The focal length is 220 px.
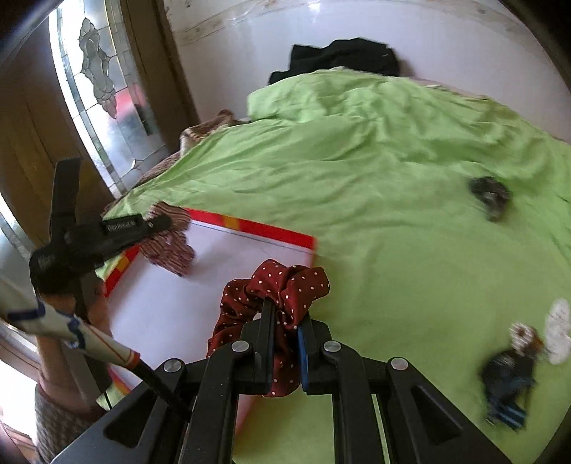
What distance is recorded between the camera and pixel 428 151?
360 millimetres

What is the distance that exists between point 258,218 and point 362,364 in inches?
11.23

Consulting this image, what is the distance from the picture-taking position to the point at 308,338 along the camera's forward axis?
0.285ft

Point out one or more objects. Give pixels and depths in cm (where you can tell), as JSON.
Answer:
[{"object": "polka-dot scrunchie", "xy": [274, 285], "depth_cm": 12.0}, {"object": "stained-glass door", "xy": [104, 89]}]

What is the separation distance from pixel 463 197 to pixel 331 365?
16.40 inches

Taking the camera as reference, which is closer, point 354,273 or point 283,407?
point 283,407

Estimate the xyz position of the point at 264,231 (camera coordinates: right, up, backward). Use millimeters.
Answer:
(-22, 18, -283)

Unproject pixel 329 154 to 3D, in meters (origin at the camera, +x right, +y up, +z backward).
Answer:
(0.102, 0.193, -0.428)

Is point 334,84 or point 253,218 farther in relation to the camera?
point 334,84

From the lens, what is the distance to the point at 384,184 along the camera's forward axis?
351 mm

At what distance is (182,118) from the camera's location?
0.91m

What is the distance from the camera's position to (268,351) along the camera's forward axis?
8.1 cm

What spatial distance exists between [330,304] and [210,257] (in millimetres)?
168

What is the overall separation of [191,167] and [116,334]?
419 mm

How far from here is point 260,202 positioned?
356 mm

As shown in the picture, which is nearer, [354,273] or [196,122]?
[354,273]

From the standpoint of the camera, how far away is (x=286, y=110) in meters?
0.52

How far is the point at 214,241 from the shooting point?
305mm
